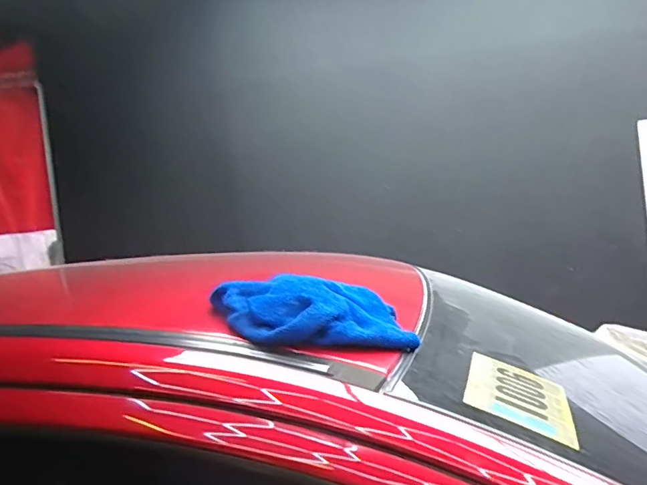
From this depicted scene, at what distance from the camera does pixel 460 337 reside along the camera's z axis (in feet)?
2.01

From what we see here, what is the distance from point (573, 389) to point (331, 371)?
0.29 metres

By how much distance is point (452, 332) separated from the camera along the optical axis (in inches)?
24.53

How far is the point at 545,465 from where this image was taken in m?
0.40

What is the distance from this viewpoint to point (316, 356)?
0.49 m

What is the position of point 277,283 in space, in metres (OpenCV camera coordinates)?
(-0.052, 0.047, 0.563)

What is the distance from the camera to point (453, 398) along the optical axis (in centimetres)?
45.3

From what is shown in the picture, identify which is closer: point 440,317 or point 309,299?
point 309,299

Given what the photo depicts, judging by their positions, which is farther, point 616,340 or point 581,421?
point 616,340

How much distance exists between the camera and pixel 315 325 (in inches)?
19.69

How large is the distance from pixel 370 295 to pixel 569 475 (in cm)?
28.6

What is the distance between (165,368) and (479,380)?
0.31 m

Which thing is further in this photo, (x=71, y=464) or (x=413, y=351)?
(x=71, y=464)

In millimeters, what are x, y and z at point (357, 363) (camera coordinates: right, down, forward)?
(34, 119, 490)

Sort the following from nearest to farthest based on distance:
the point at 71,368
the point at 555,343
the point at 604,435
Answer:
the point at 604,435, the point at 71,368, the point at 555,343

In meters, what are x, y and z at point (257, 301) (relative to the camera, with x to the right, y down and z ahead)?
(-0.071, 0.063, 0.531)

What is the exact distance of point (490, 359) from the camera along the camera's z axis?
556 mm

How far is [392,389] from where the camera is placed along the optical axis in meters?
0.45

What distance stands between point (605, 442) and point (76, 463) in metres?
0.61

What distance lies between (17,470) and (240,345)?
376 millimetres

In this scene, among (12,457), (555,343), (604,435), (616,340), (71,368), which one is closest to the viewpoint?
(604,435)

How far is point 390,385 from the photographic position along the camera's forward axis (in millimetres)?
453

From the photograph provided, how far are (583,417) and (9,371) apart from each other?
0.58 meters
